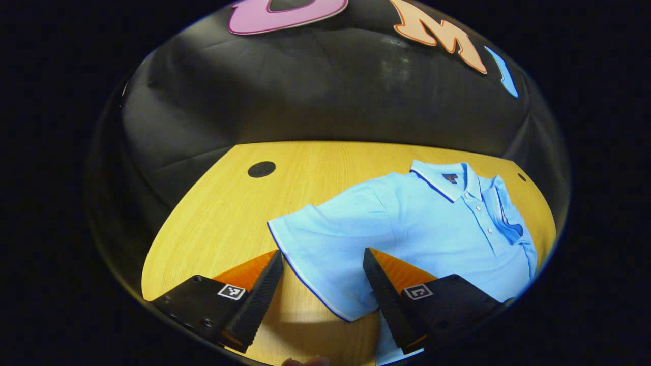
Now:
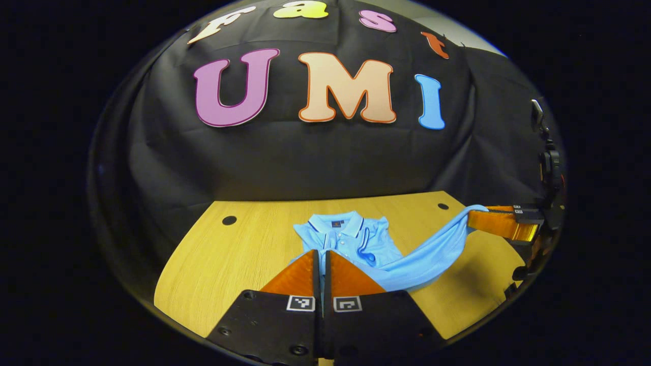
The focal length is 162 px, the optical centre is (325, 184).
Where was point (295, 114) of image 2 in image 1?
[387, 26]
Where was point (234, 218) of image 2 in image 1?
[269, 165]
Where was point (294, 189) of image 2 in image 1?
[377, 125]
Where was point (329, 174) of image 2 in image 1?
[427, 111]
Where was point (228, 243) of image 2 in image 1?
[261, 216]
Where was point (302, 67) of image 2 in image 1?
out of view
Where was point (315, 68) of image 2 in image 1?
out of view
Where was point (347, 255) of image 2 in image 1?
[490, 230]
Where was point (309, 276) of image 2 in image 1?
on the gripper
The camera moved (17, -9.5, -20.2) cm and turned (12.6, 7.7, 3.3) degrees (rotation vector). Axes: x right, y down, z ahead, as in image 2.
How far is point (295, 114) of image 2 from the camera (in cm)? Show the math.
Same point in image 1: (387, 26)
Lens distortion: too large to triangulate
Depth ≈ 43.4 cm
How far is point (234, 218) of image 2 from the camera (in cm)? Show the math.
Same point in image 1: (269, 165)
Lens distortion: too large to triangulate
Depth ≈ 47.4 cm
